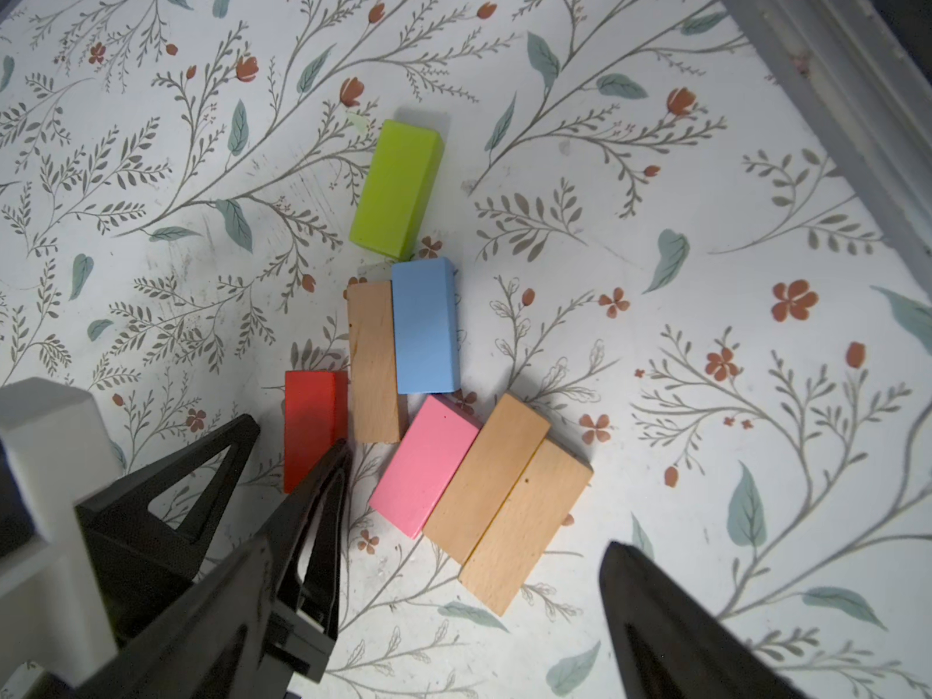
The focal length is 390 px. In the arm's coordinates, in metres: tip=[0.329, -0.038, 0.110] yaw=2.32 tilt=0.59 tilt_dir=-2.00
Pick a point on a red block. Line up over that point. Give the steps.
Red block: pixel (315, 420)
Going straight down, the gripper lands at: (490, 477)
Error right in the image ≈ -0.089 m
Error up in the image ≈ 0.022 m
Image right, in the arm's axes = (cos(yaw), sin(yaw)) = (cos(2.32), sin(2.32)) = (-0.681, 0.732)
Image up, in the arm's axes = (-sin(yaw), cos(yaw)) = (-0.732, -0.681)
Move = error right · image right + error up · image up = -0.089 · (-0.681, 0.732) + 0.022 · (-0.732, -0.681) = (0.045, -0.080) m
New position = tip + move = (0.329, -0.038) + (0.045, -0.080) = (0.374, -0.118) m
Length of the move = √(0.045² + (-0.080)²) = 0.092 m
Lined up to begin with (within 0.02 m)? 0.092 ≥ 0.02, so no
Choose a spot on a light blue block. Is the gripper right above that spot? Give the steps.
Light blue block: pixel (424, 299)
Going straight down, the gripper lands at: (490, 477)
Error right in the image ≈ -0.030 m
Error up in the image ≈ 0.077 m
Image right, in the arm's axes = (cos(yaw), sin(yaw)) = (cos(2.32), sin(2.32)) = (-0.681, 0.732)
Image up, in the arm's axes = (-sin(yaw), cos(yaw)) = (-0.732, -0.681)
Move = error right · image right + error up · image up = -0.030 · (-0.681, 0.732) + 0.077 · (-0.732, -0.681) = (-0.036, -0.074) m
New position = tip + move = (0.329, -0.038) + (-0.036, -0.074) = (0.293, -0.112) m
Length of the move = √((-0.036)² + (-0.074)²) = 0.082 m
Lined up (within 0.02 m)? 0.082 ≥ 0.02, so no
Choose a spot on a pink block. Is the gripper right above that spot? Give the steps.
Pink block: pixel (440, 438)
Going straight down, the gripper lands at: (490, 477)
Error right in the image ≈ -0.023 m
Error up in the image ≈ 0.016 m
Image right, in the arm's axes = (cos(yaw), sin(yaw)) = (cos(2.32), sin(2.32)) = (-0.681, 0.732)
Image up, in the arm's axes = (-sin(yaw), cos(yaw)) = (-0.732, -0.681)
Move = error right · image right + error up · image up = -0.023 · (-0.681, 0.732) + 0.016 · (-0.732, -0.681) = (0.004, -0.028) m
New position = tip + move = (0.329, -0.038) + (0.004, -0.028) = (0.333, -0.066) m
Length of the move = √(0.004² + (-0.028)²) = 0.028 m
Lined up (within 0.02 m)? 0.028 ≥ 0.02, so no
